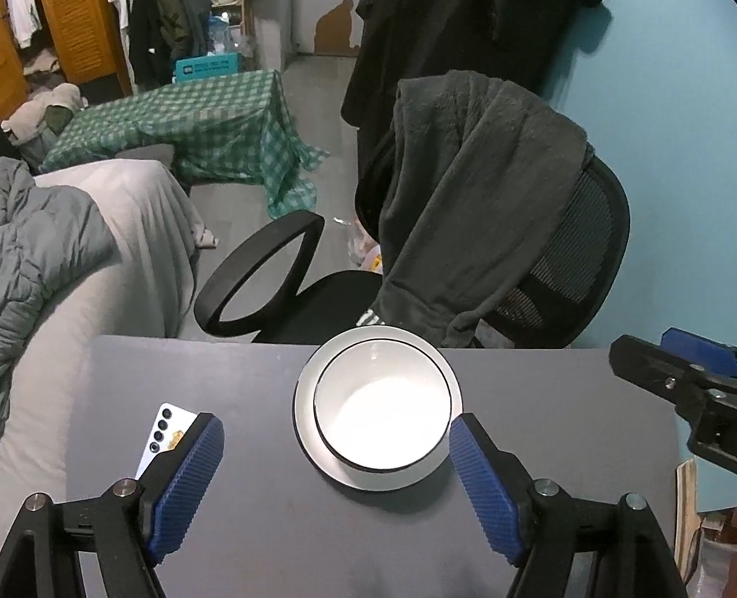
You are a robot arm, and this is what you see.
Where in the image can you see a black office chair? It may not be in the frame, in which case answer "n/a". <579, 248>
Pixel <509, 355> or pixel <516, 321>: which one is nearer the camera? Going with pixel <509, 355>.
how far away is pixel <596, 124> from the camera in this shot About 56.4 centimeters.
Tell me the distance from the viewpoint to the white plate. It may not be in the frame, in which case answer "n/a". Depth: 28.8 centimeters.
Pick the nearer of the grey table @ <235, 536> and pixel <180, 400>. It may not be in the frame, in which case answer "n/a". The grey table @ <235, 536> is nearer the lens.
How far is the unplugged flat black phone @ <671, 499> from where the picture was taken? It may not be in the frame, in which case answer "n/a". n/a
